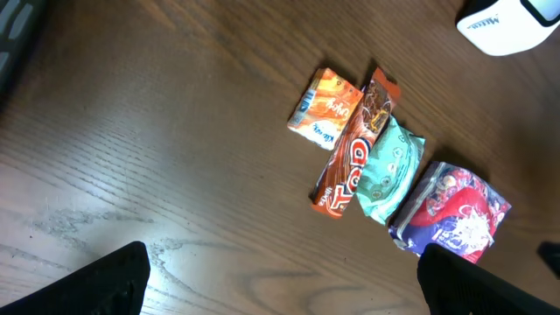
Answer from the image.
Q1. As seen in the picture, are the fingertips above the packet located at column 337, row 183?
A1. no

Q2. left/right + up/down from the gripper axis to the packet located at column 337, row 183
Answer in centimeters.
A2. right 6.5; down 10.0

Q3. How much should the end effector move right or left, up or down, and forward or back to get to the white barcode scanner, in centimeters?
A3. right 24.8; up 6.7; forward 27.3

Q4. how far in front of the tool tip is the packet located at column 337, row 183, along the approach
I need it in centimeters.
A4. 21.6

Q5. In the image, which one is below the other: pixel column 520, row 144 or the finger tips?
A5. the finger tips

